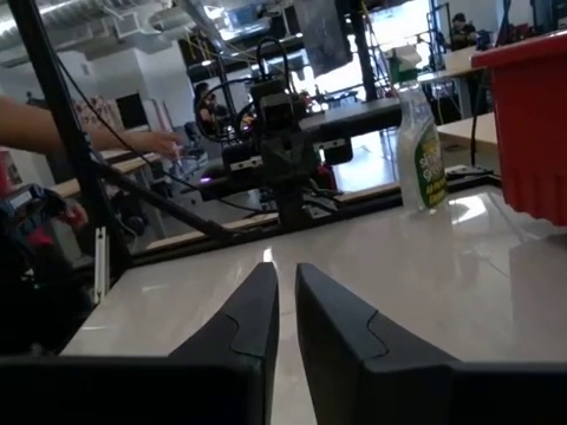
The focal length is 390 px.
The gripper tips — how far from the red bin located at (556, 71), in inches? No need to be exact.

The red bin is located 17 inches from the end effector's fingertips.

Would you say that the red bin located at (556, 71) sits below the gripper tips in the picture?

No.

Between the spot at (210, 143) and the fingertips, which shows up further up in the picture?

In the picture, the spot at (210, 143) appears further up.

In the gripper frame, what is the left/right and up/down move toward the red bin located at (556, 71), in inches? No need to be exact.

In gripper coordinates, pointing the fingers straight at the red bin located at (556, 71) calls for a shift of 12 inches to the right and 2 inches up.

